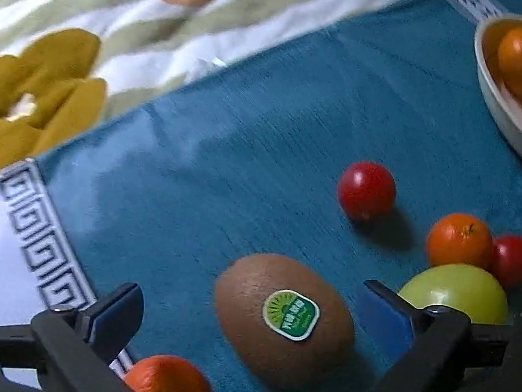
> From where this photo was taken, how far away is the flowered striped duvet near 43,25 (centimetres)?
About 57.0 cm.
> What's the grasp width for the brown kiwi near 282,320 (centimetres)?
About 4.7 cm.
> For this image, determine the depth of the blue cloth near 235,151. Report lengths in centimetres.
About 24.5 cm.
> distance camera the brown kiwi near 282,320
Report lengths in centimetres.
About 15.9 cm.
